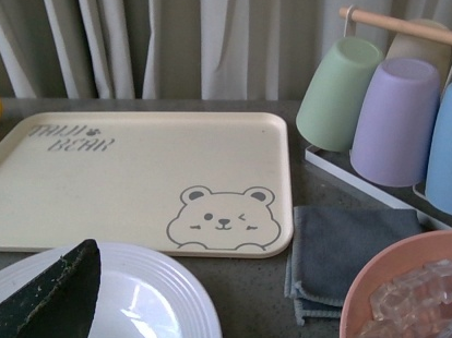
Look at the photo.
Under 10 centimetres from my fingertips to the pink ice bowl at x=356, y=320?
no

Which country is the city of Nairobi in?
Kenya

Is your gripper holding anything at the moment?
No, I don't see anything held in my gripper.

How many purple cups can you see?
There is one purple cup.

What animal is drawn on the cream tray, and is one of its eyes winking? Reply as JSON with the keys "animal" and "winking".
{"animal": "bear", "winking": true}

